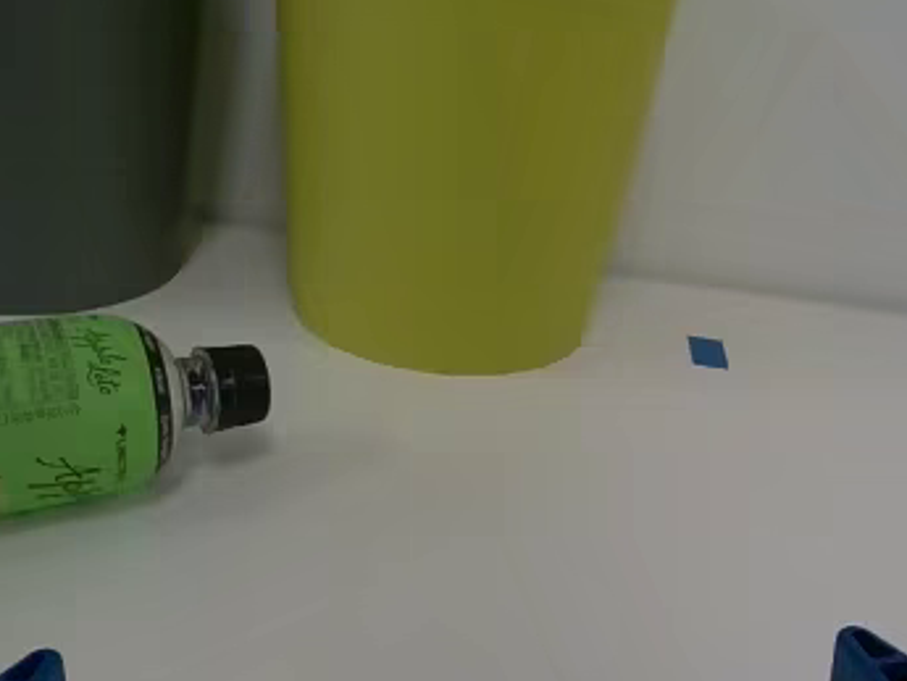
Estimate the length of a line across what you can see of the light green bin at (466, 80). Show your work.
Physical size ~ 16.5 cm
Edge pixels: (282, 76), (641, 128)
Size in the image = sqrt((641 - 282)**2 + (128 - 76)**2) = 363 px
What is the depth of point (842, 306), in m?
0.644
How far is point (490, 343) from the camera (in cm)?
48.9
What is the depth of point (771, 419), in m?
0.487
